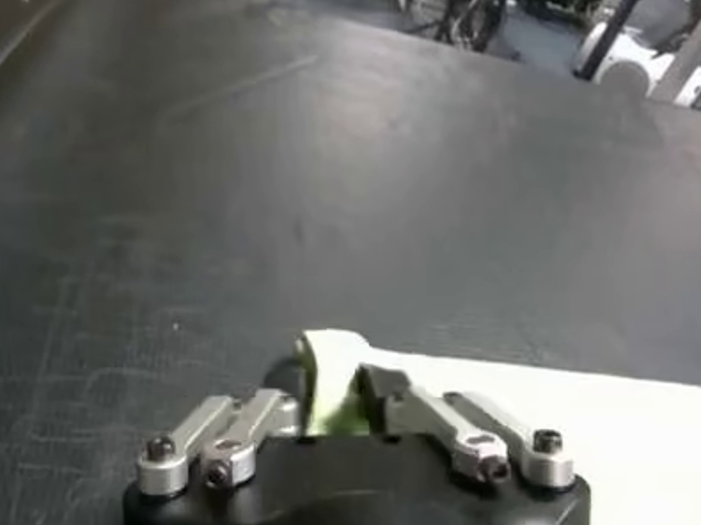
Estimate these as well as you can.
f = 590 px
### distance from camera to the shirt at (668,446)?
That's 10.1 inches.

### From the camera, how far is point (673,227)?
Roughly 16.3 inches.

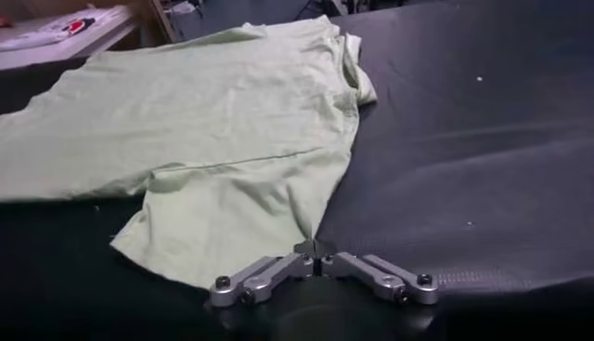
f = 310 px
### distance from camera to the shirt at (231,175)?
That's 11.2 inches.

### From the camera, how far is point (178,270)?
Roughly 9.6 inches.

